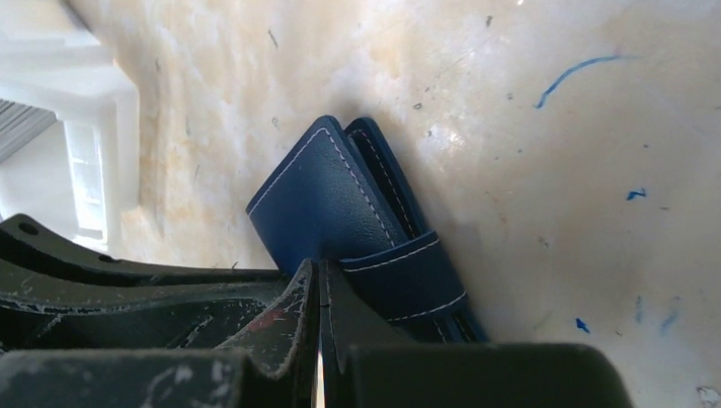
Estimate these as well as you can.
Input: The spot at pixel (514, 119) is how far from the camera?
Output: The spot at pixel (514, 119) sits about 4.1 inches away.
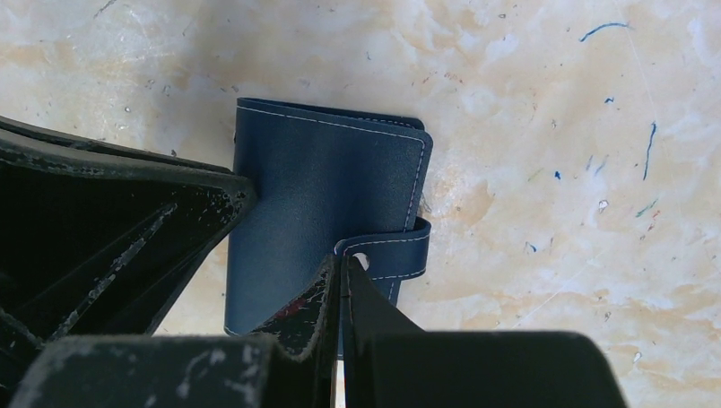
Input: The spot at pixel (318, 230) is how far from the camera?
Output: The spot at pixel (318, 230) sits about 6.2 inches away.
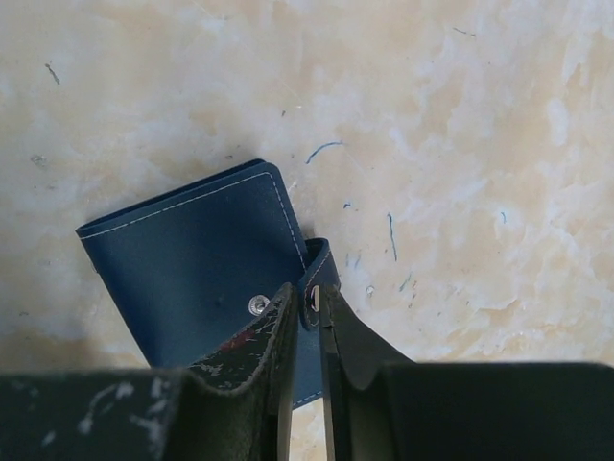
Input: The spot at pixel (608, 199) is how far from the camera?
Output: The spot at pixel (608, 199) sits about 9.3 inches away.
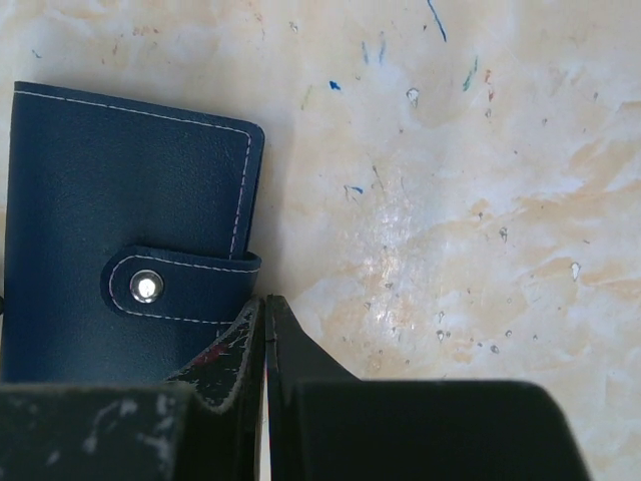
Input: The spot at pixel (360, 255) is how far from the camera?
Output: The spot at pixel (360, 255) sits about 6.0 inches away.
